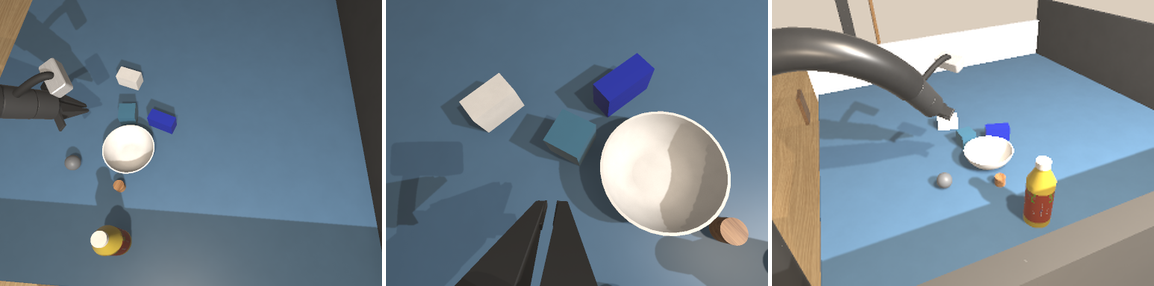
Question: whats closer to the camera the bowl @ <665, 173> or pixel <743, 7>
Answer: It's the bowl @ <665, 173>.

Question: whats closer to the camera the block @ <571, 137> or pixel <542, 95>
Answer: It's the block @ <571, 137>.

Question: whats closer to the camera pixel <511, 130> or the cylinder @ <728, 231>
Answer: It's the cylinder @ <728, 231>.

Question: whats closer to the camera pixel <589, 192> or pixel <682, 30>
Answer: It's pixel <589, 192>.

Question: whats closer to the camera pixel <706, 82> or pixel <638, 7>
Answer: It's pixel <706, 82>.

